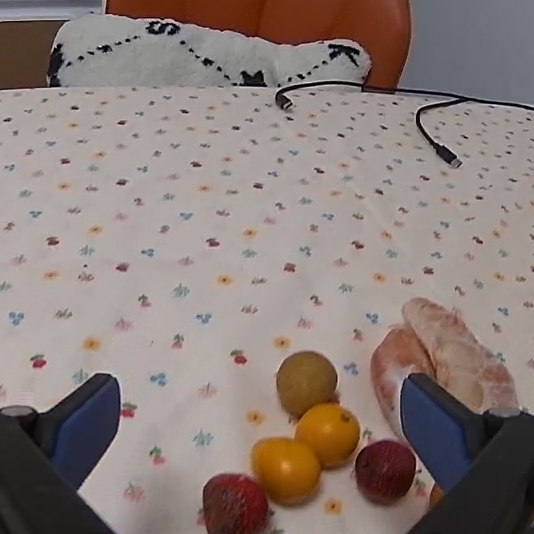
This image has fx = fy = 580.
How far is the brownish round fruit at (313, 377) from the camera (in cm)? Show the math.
Actual span ≈ 2.6 cm
Endpoints: (278, 395), (335, 367)
Span in the image = √((335 − 278)² + (395 − 367)²) = 64 px
Depth = focal length × actual span / span in the image = 580 × 2.6 / 64 = 23.6 cm
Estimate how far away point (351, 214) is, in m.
0.376
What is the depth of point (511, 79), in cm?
132.5
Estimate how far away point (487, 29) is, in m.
1.381
